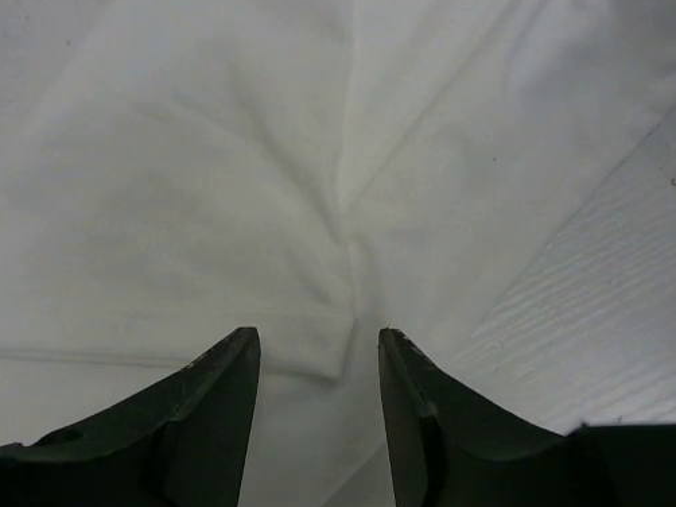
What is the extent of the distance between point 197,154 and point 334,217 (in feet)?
0.169

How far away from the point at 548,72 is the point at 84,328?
0.575 feet

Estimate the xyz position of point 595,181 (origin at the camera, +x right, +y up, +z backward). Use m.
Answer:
(0.080, 0.022, -0.165)

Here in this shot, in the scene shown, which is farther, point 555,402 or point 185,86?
point 185,86

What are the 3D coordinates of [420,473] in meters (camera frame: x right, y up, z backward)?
(0.014, -0.036, -0.085)

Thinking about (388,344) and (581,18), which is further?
(581,18)

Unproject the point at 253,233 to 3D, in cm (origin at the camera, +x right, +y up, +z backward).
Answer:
(-2.8, 0.6, -17.4)

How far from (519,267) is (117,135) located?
14.1cm

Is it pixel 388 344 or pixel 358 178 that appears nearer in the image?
pixel 388 344

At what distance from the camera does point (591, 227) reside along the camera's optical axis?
16.4 cm

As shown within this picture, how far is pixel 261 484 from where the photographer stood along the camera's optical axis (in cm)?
16.8

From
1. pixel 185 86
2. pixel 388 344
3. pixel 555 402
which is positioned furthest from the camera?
pixel 185 86

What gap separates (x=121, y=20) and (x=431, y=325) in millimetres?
149

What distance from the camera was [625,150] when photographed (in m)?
0.165

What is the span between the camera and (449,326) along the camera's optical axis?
16.6 centimetres

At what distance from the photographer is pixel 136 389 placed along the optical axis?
17.5 cm

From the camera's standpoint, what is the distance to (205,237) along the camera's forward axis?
17.6 centimetres

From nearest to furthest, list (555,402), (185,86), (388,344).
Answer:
(388,344)
(555,402)
(185,86)

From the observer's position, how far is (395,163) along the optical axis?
0.172m

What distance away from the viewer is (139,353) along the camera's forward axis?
0.575ft

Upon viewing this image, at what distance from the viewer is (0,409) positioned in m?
0.179

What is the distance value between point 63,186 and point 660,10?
0.204 m

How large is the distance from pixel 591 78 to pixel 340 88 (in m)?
0.079
